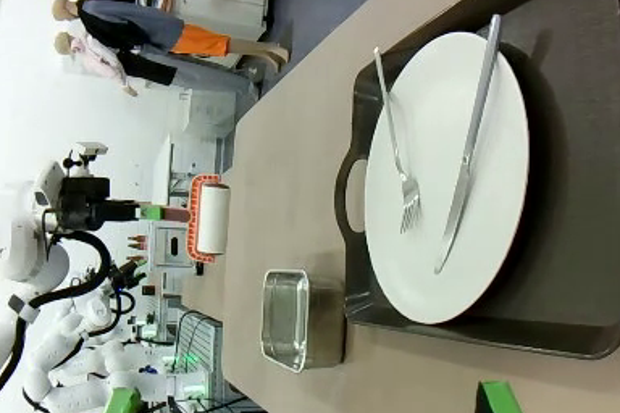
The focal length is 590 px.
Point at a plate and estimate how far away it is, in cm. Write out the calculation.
Position in the image: (435, 89)
Endpoints: (422, 321), (470, 34)
Size in pixels = sqrt((470 - 422)^2 + (321 - 34)^2) = 291 px
Real size: about 25.4 cm
Distance = focal length * real size / size in pixels = 590 * 25.4 / 291 = 51.5 cm
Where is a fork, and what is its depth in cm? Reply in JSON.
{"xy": [409, 186], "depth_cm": 56.0}
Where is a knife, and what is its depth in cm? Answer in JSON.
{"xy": [462, 186], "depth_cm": 47.5}
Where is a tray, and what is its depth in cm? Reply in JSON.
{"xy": [559, 299], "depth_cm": 38.6}
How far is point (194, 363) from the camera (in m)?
2.557
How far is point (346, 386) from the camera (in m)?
0.699
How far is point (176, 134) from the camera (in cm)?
570.0
